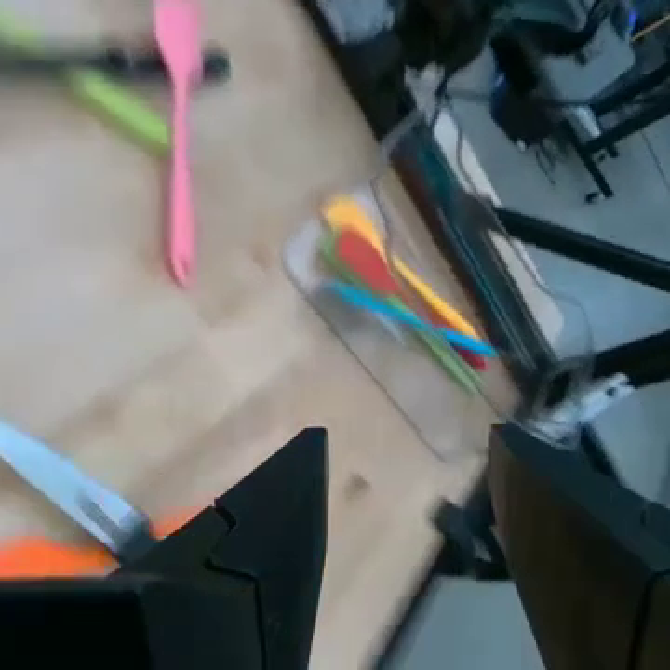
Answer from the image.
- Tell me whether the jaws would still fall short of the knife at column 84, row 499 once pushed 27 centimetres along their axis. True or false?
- False.
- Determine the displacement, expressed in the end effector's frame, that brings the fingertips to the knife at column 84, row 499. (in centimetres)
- Left by 13.6 centimetres, down by 11.3 centimetres, forward by 14.5 centimetres.
